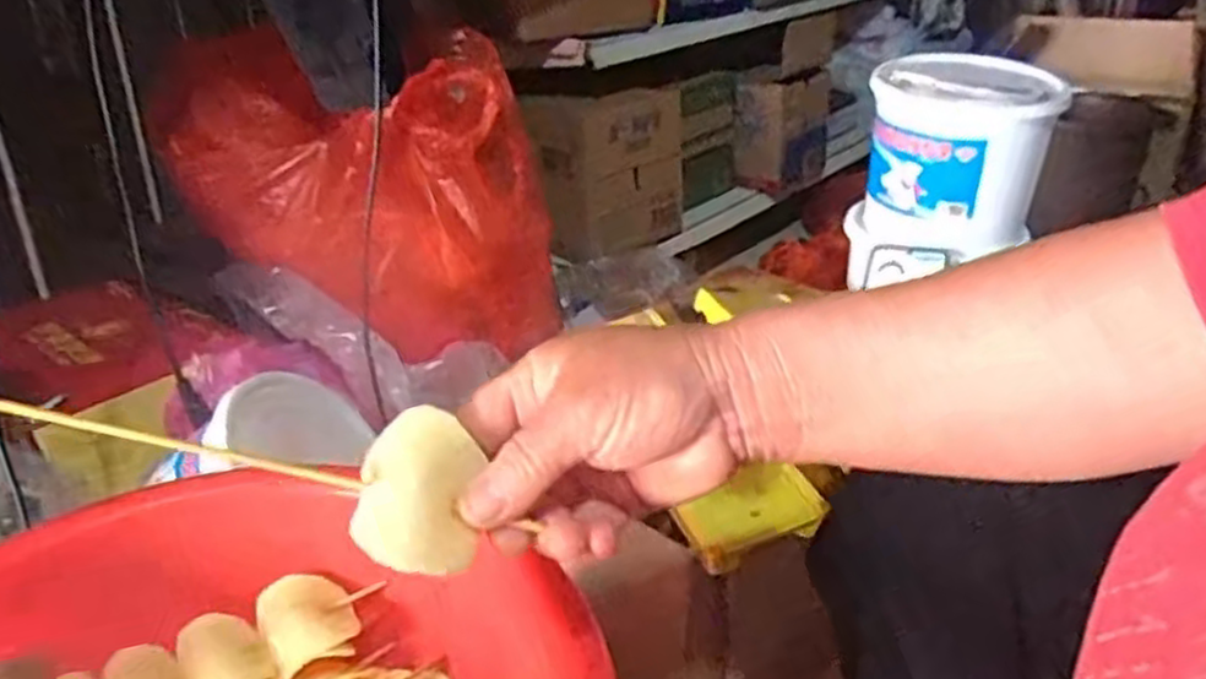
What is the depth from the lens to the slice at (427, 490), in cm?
33.6
